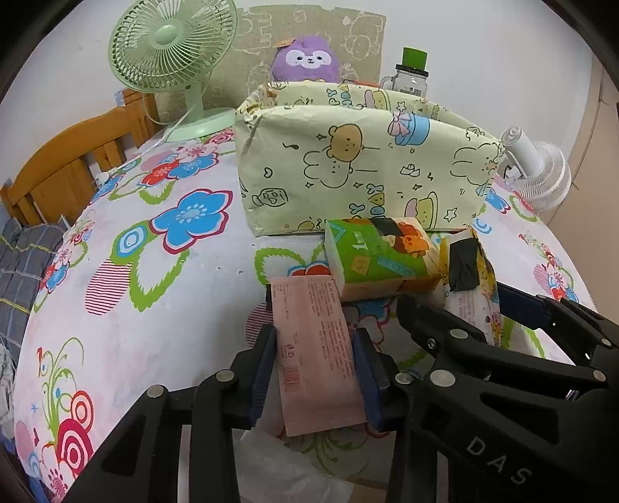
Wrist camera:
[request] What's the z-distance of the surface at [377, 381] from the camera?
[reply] 7.4 centimeters.
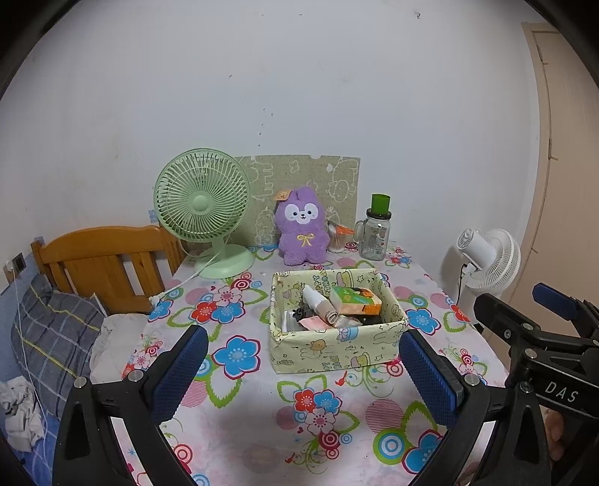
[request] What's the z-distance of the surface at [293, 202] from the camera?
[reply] 62.8 centimeters.
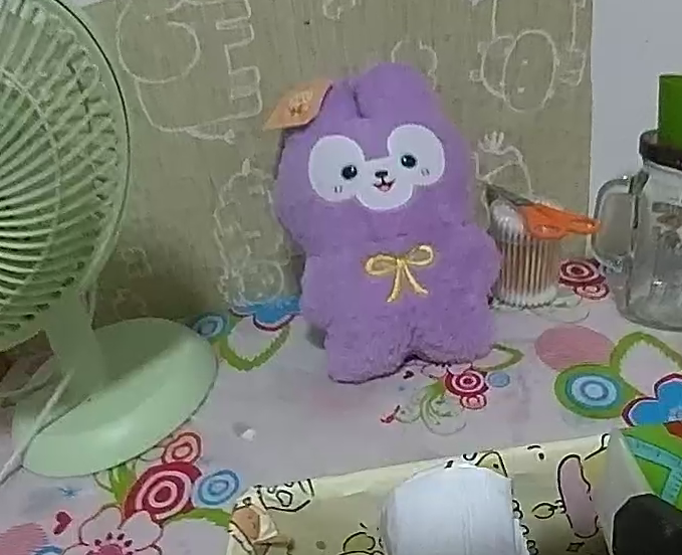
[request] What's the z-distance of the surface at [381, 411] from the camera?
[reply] 38.7 centimeters.
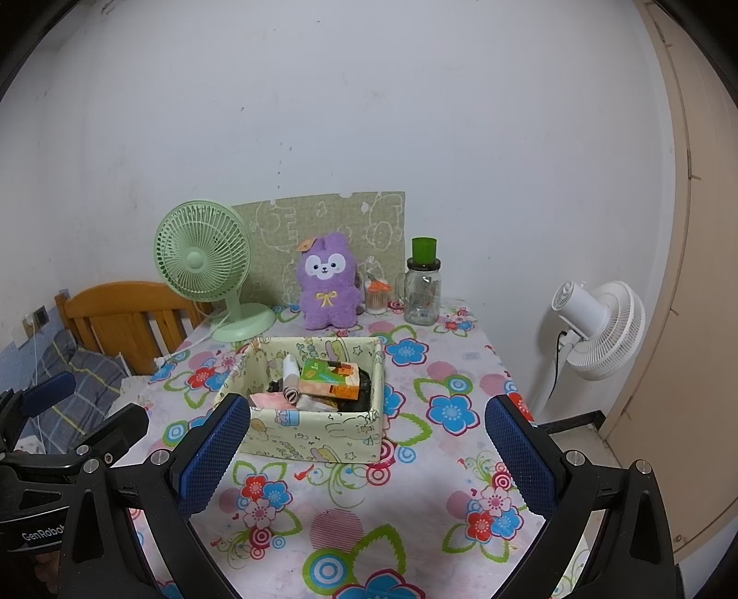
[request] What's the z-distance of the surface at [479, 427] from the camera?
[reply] 36.2 centimeters.
